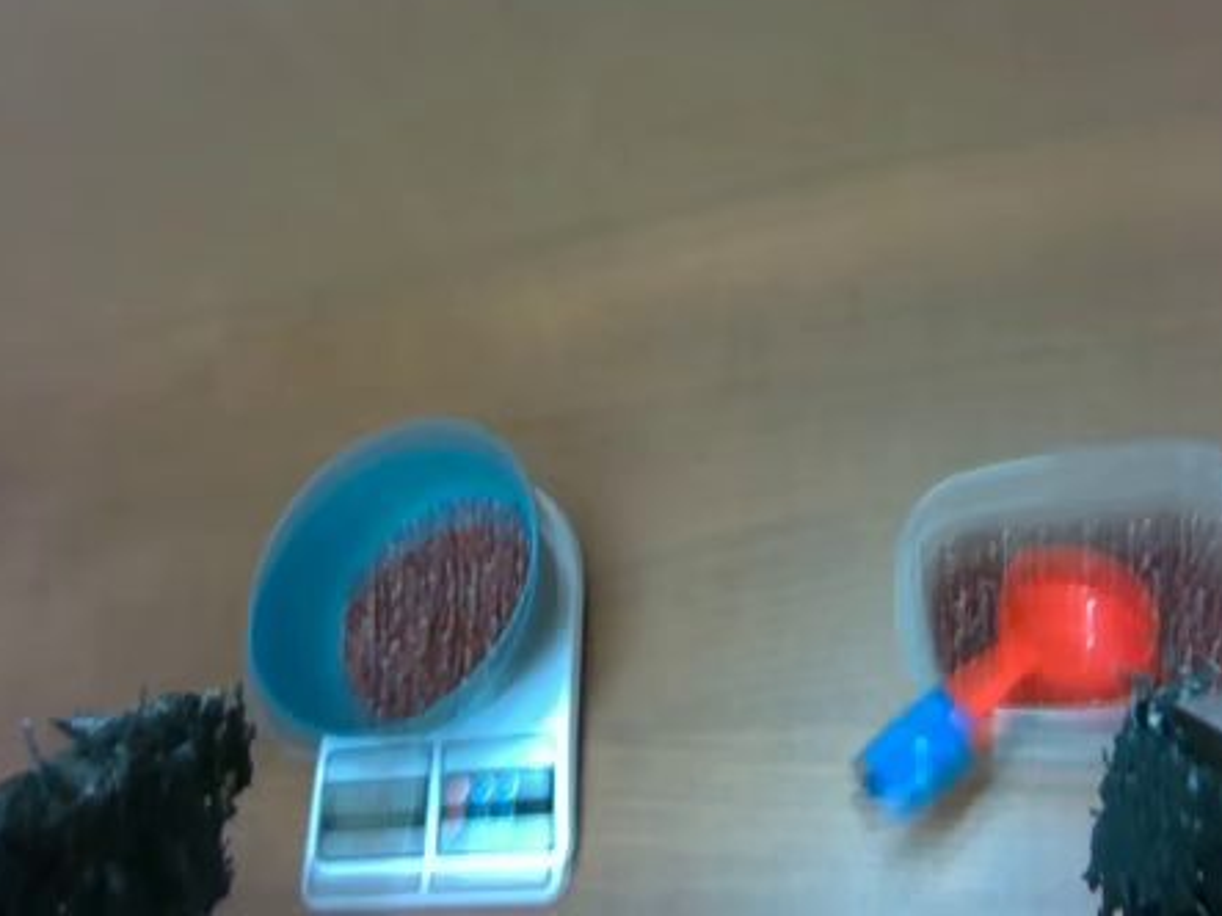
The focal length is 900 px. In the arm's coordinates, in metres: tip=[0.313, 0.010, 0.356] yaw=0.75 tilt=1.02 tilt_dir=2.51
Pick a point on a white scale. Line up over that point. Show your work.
White scale: pixel (442, 807)
Where the gripper would land: below the image
Offset right in the image ≈ -0.239 m
Offset up in the image ≈ 0.053 m
Image right, in the arm's axes = (cos(yaw), sin(yaw)) = (cos(0.75), sin(0.75)) = (0.732, 0.682)
Image up, in the arm's axes = (-sin(yaw), cos(yaw)) = (-0.682, 0.732)
Move = offset right · image right + offset up · image up = -0.239 · (0.732, 0.682) + 0.053 · (-0.682, 0.732) = (-0.211, -0.124) m
Target = tip + move = (0.313, 0.010) + (-0.211, -0.124) = (0.102, -0.114) m
Distance to move = √((-0.211)² + (-0.124)²) = 0.245 m
Lined up already (within 0.02 m)? 0.245 ≥ 0.02, so no
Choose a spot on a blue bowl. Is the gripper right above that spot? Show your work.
Blue bowl: pixel (434, 462)
Where the gripper would land: below the image
Offset right in the image ≈ -0.234 m
Offset up in the image ≈ 0.225 m
Image right, in the arm's axes = (cos(yaw), sin(yaw)) = (cos(0.75), sin(0.75)) = (0.732, 0.682)
Image up, in the arm's axes = (-sin(yaw), cos(yaw)) = (-0.682, 0.732)
Move = offset right · image right + offset up · image up = -0.234 · (0.732, 0.682) + 0.225 · (-0.682, 0.732) = (-0.325, 0.005) m
Target = tip + move = (0.313, 0.010) + (-0.325, 0.005) = (-0.012, 0.015) m
Distance to move = √((-0.325)² + 0.005²) = 0.325 m
Lined up (within 0.02 m)? 0.325 ≥ 0.02, so no
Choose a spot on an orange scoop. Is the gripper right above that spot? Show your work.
Orange scoop: pixel (1079, 608)
Where the gripper would land: below the image
Offset right in the image ≈ 0.084 m
Offset up in the image ≈ 0.112 m
Image right, in the arm's axes = (cos(yaw), sin(yaw)) = (cos(0.75), sin(0.75)) = (0.732, 0.682)
Image up, in the arm's axes = (-sin(yaw), cos(yaw)) = (-0.682, 0.732)
Move = offset right · image right + offset up · image up = 0.084 · (0.732, 0.682) + 0.112 · (-0.682, 0.732) = (-0.015, 0.139) m
Target = tip + move = (0.313, 0.010) + (-0.015, 0.139) = (0.298, 0.149) m
Distance to move = √((-0.015)² + 0.139²) = 0.140 m
Lined up (within 0.02 m)? 0.140 ≥ 0.02, so no
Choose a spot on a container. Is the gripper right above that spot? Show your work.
Container: pixel (1110, 484)
Where the gripper would land: below the image
Offset right in the image ≈ 0.109 m
Offset up in the image ≈ 0.170 m
Image right, in the arm's axes = (cos(yaw), sin(yaw)) = (cos(0.75), sin(0.75)) = (0.732, 0.682)
Image up, in the arm's axes = (-sin(yaw), cos(yaw)) = (-0.682, 0.732)
Move = offset right · image right + offset up · image up = 0.109 · (0.732, 0.682) + 0.170 · (-0.682, 0.732) = (-0.036, 0.199) m
Target = tip + move = (0.313, 0.010) + (-0.036, 0.199) = (0.277, 0.209) m
Distance to move = √((-0.036)² + 0.199²) = 0.202 m
Lined up (within 0.02 m)? 0.202 ≥ 0.02, so no
